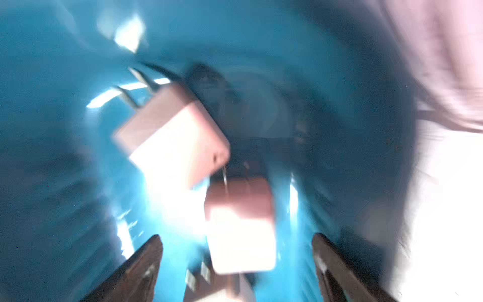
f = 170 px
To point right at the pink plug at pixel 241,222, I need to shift 0 cm right and 1 cm up.
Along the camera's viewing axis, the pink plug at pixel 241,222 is 10 cm out.
